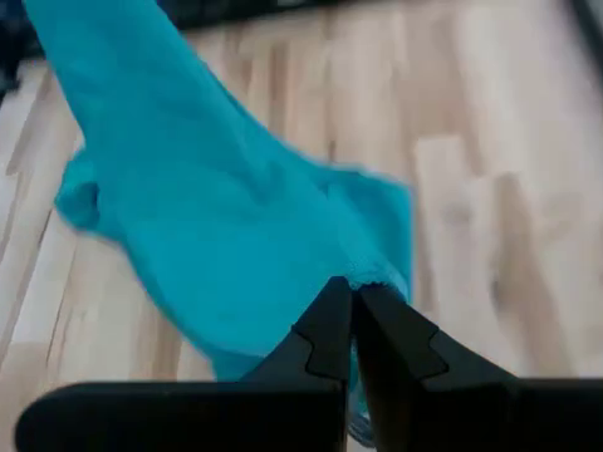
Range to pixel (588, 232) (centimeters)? 33.2
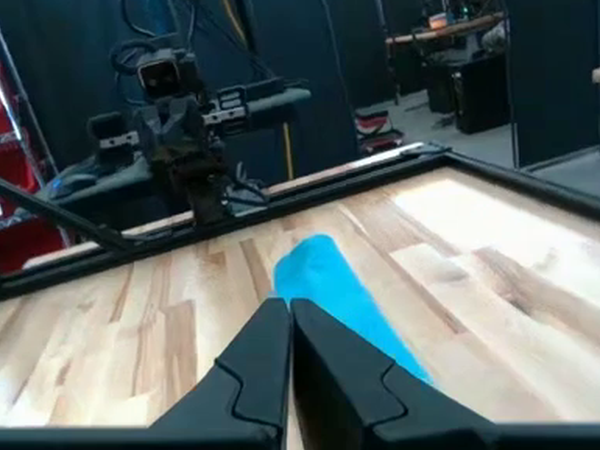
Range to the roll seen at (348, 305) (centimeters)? 41.5
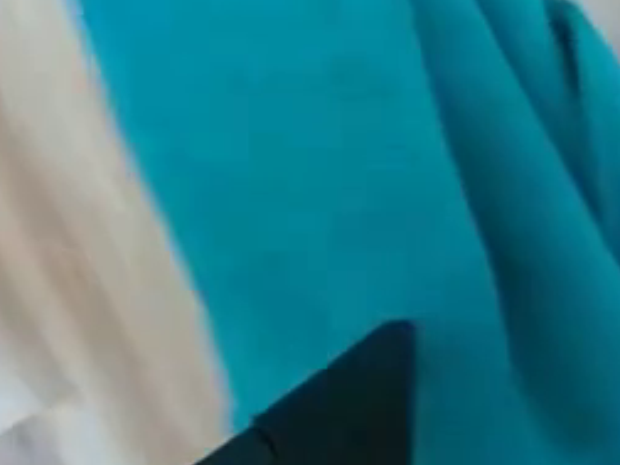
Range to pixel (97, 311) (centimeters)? 19.1
